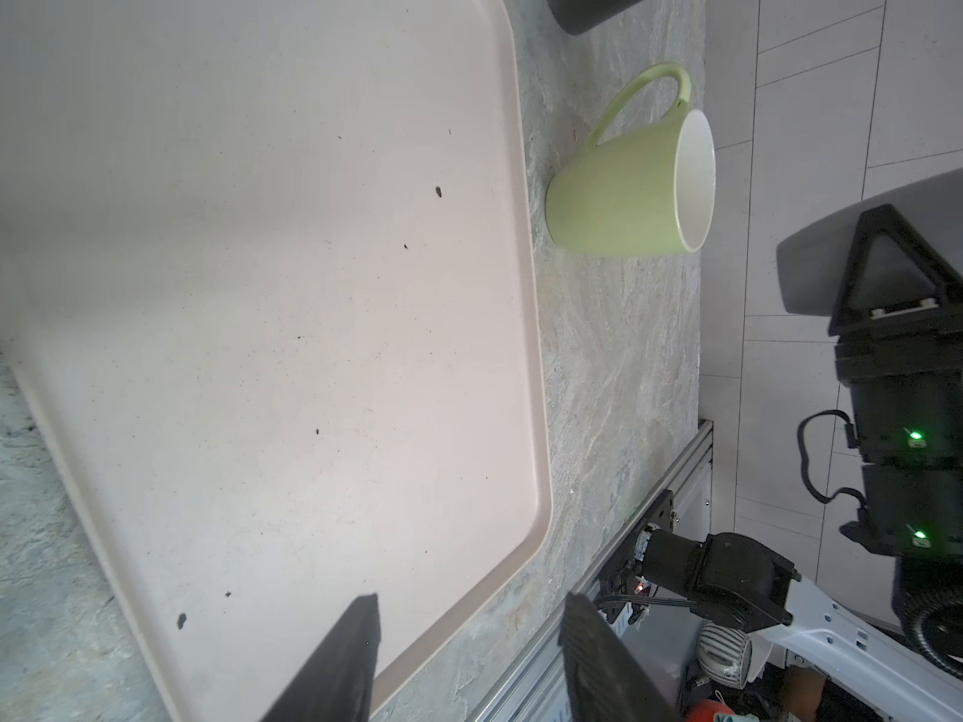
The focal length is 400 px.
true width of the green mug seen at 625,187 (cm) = 10.2
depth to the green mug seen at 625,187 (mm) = 269
